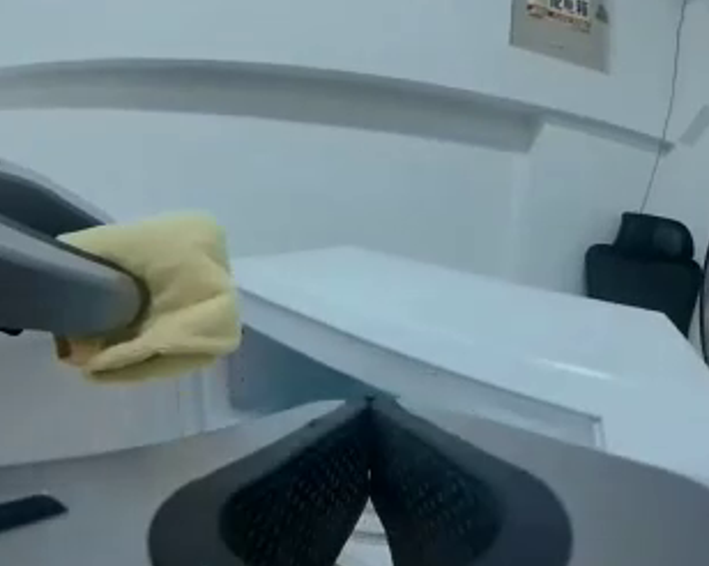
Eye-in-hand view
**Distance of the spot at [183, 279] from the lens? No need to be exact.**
131 millimetres

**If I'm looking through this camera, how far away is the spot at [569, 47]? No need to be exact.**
994 millimetres

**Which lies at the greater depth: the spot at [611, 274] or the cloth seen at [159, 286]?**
the spot at [611, 274]

